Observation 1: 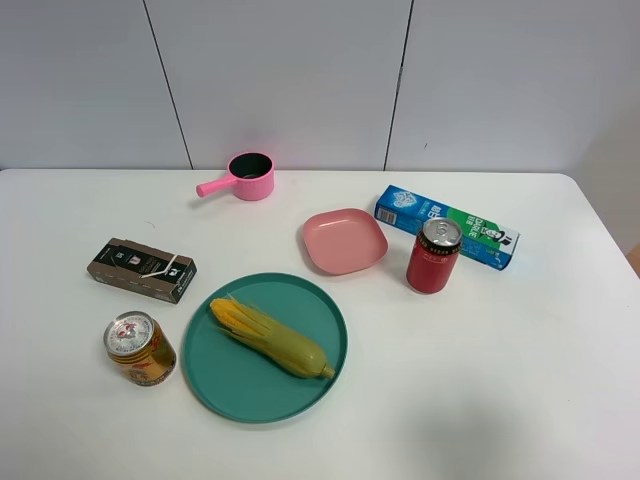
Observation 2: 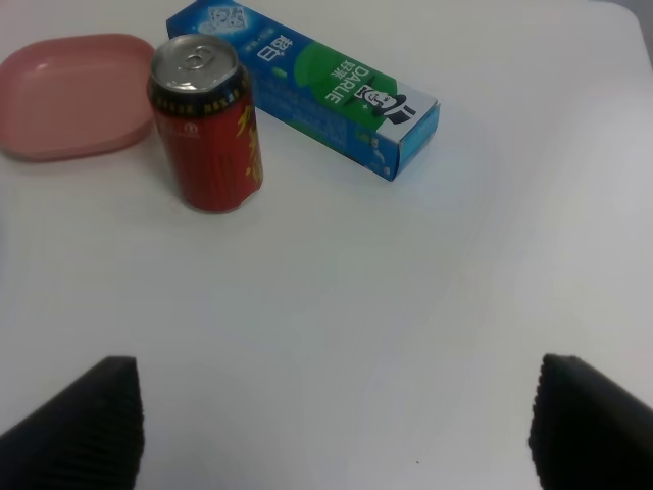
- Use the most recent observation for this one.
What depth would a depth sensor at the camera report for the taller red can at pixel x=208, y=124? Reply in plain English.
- Roughly 15.4 inches from the viewpoint.
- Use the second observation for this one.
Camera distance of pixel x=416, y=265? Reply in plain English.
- It's 17.1 inches away.
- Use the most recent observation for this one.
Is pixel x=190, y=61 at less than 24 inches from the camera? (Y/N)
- Y
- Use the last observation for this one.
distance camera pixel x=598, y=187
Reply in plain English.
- Somewhere near 18.9 inches.
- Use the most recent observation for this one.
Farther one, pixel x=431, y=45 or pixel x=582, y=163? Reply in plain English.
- That's pixel x=431, y=45.
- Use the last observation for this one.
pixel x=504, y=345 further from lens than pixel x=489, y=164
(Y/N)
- N
